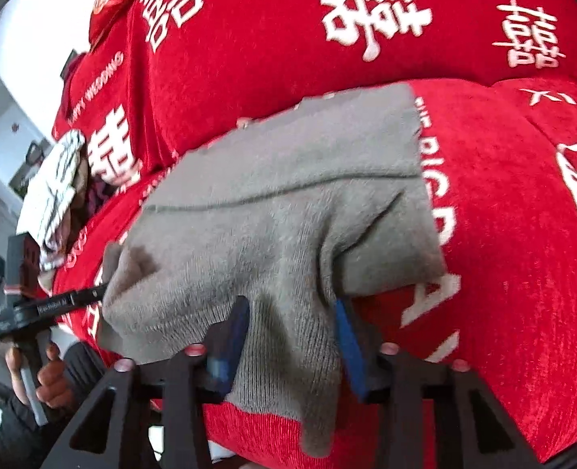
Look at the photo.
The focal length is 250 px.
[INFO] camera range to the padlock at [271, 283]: Padlock not visible
